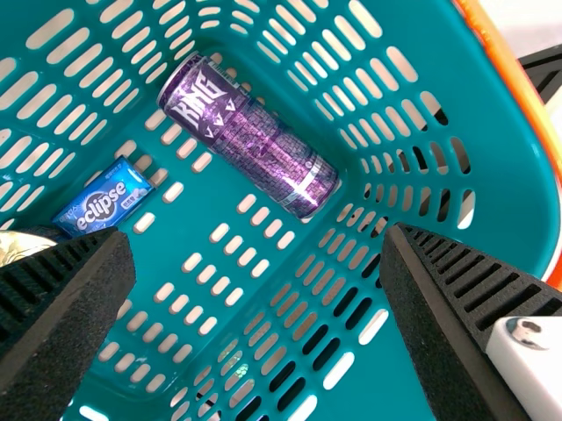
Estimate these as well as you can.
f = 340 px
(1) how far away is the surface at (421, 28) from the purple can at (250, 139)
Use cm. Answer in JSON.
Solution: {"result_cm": 13.6}
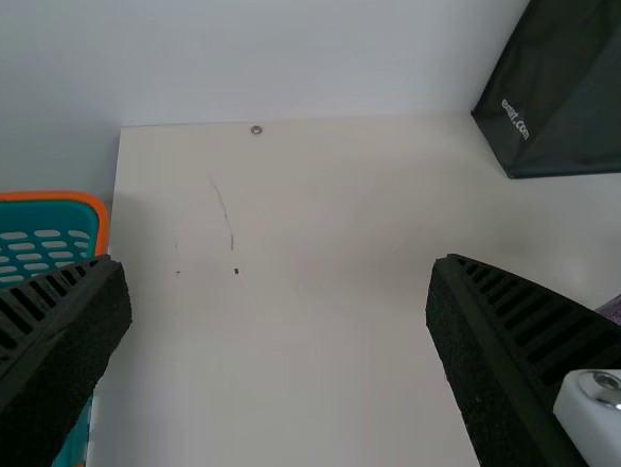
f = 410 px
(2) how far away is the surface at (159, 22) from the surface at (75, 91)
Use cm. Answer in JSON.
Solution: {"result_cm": 13.4}
